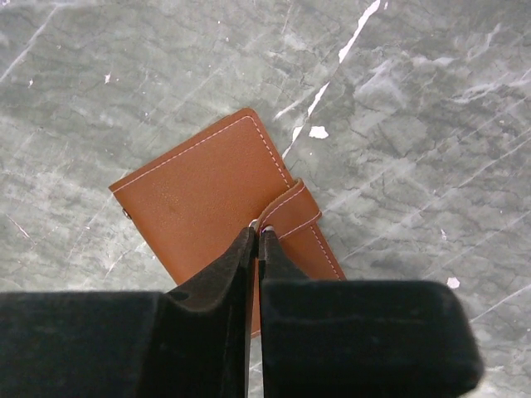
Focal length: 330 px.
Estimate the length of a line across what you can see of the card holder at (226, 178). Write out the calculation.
Physical size ≈ 8.9 cm
Opposite edges: (166, 268), (305, 185)
Size in the image = √((305 − 166)² + (268 − 185)²) = 162 px
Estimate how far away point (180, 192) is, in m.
0.168
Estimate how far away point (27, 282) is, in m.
0.185
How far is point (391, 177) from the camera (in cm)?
16.5
